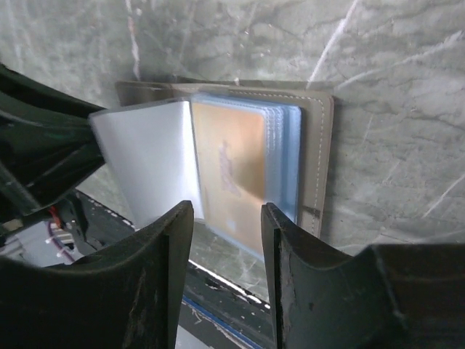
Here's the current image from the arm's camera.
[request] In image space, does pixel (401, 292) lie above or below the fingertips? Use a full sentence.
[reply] Pixel (401, 292) appears below the fingertips in the image.
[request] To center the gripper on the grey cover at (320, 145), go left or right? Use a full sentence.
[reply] Relative to the gripper, the grey cover at (320, 145) is on the right.
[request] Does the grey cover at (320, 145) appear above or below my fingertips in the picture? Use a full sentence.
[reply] In the picture, the grey cover at (320, 145) is above the fingertips.
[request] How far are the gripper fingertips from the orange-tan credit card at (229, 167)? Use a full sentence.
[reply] Measured from the fingertips, the orange-tan credit card at (229, 167) is 2.6 cm away.
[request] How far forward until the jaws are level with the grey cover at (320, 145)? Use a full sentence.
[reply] The approach-axis offset between the TCP and the grey cover at (320, 145) is 2.0 cm.
